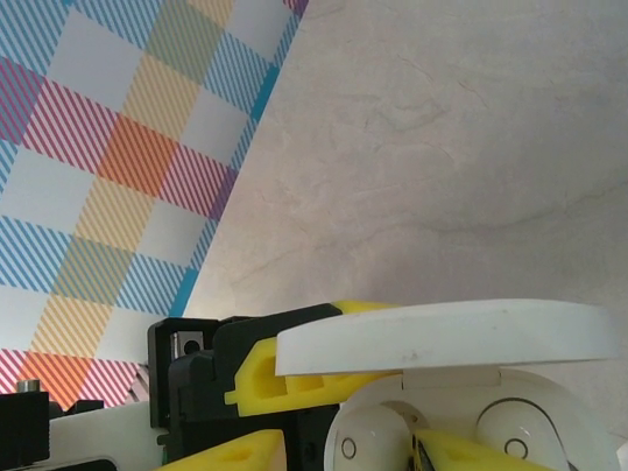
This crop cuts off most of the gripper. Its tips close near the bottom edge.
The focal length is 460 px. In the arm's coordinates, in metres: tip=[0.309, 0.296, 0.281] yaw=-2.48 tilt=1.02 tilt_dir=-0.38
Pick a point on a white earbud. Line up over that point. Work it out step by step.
White earbud: at (374, 436)
Spot straight below the gripper: (353, 454)
Offset right in the image ~ 0.005 m
Offset up in the image ~ 0.003 m
Image right, in the arm's axes = (cos(yaw), sin(yaw)) = (cos(-2.48), sin(-2.48)) = (-0.789, -0.614)
Image up, in the arm's axes = (-sin(yaw), cos(yaw)) = (0.614, -0.789)
Move = offset right * image right + offset up * image up = 0.005 * (-0.789, -0.614) + 0.003 * (0.614, -0.789) = (-0.002, -0.005) m
New position = tip + move = (0.309, 0.296) + (-0.002, -0.005) = (0.307, 0.291) m
Distance to move = sqrt((-0.002)**2 + (-0.005)**2) = 0.005 m
Lined up before the move (within 0.02 m)? 0.005 < 0.02, so yes
